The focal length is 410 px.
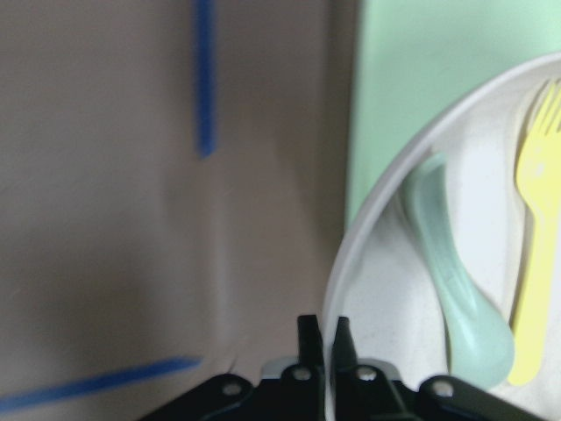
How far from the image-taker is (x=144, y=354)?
0.26 meters

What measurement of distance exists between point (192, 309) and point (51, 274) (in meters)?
0.08

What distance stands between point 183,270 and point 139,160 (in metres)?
0.07

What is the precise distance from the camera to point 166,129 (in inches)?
9.15

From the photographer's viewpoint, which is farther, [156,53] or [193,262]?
[193,262]

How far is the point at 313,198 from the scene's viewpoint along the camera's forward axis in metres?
0.26

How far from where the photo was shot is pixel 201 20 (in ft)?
0.74

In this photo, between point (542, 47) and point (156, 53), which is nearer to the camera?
point (156, 53)

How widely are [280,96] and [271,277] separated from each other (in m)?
0.12

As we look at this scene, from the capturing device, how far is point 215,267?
0.26 metres

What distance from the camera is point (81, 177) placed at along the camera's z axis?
0.742ft

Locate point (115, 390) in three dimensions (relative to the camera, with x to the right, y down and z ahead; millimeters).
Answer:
(-107, 114, 255)

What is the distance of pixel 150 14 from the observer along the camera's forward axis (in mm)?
218

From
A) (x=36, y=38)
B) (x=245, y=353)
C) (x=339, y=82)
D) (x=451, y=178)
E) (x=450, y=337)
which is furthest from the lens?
(x=245, y=353)

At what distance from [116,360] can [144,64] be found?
17.8 cm

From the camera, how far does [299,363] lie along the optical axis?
0.12 m

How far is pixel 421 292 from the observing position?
175mm

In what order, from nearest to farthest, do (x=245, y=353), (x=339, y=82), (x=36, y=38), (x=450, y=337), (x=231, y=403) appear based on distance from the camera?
(x=231, y=403), (x=450, y=337), (x=36, y=38), (x=339, y=82), (x=245, y=353)

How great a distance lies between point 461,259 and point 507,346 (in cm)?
5.8

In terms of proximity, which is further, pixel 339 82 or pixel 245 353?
pixel 245 353

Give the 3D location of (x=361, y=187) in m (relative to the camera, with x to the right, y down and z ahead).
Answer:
(0.051, -0.015, 0.266)

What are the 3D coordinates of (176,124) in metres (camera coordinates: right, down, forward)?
(-0.062, -0.049, 0.233)

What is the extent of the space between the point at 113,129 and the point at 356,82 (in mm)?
145
